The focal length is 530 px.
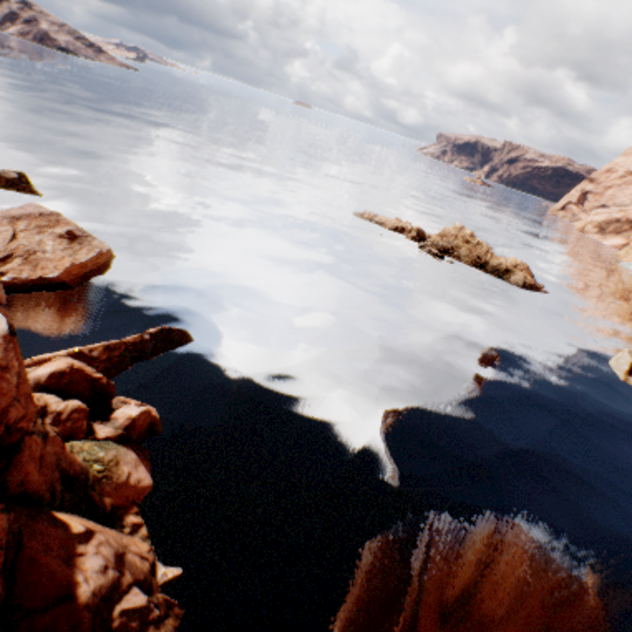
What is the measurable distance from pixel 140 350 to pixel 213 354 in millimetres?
2346

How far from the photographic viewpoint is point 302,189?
5068cm

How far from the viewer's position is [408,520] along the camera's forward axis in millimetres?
12948

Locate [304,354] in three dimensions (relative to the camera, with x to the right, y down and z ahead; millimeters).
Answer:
(-309, 1278, 19345)

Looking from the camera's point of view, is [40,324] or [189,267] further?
[189,267]

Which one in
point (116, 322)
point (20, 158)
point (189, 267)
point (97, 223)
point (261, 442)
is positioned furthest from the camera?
point (20, 158)

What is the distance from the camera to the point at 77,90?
7110 centimetres

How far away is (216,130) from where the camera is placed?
7573 centimetres

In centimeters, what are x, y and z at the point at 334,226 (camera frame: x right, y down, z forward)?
(153, -689, 3980)

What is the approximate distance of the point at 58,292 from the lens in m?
18.8

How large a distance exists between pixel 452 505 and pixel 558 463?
5.43m

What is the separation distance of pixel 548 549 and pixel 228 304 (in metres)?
13.9

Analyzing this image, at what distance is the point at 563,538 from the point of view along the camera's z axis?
1366 cm

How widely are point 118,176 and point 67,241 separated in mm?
18669

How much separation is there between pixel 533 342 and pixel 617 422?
712 cm

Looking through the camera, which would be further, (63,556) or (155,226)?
(155,226)

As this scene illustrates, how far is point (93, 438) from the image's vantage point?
1181 centimetres

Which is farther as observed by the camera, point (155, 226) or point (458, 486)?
point (155, 226)

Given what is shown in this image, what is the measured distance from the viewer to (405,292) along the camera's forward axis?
29389 mm

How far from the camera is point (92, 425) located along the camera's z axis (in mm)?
12120

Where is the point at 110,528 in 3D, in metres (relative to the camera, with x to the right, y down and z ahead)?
(-3.60, 3.74, 10.48)

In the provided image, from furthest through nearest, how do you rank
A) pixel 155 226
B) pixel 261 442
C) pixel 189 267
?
pixel 155 226, pixel 189 267, pixel 261 442

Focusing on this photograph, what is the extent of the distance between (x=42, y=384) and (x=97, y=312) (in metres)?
6.03
